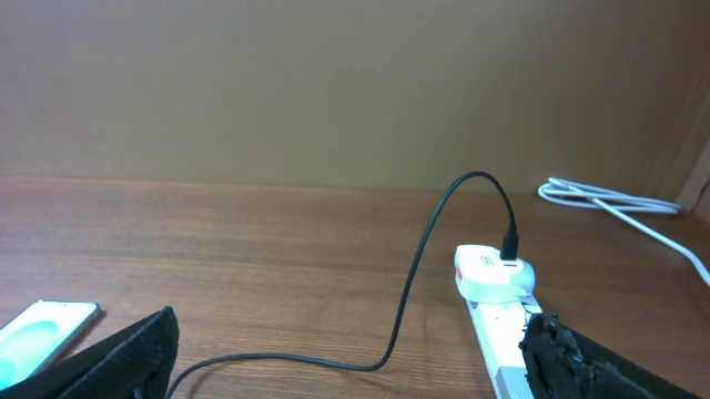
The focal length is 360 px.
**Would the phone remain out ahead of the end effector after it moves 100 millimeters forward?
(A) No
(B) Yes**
(B)

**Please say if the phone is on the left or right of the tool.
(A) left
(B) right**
(A)

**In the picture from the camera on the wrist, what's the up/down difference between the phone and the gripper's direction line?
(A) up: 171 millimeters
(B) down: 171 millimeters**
(B)

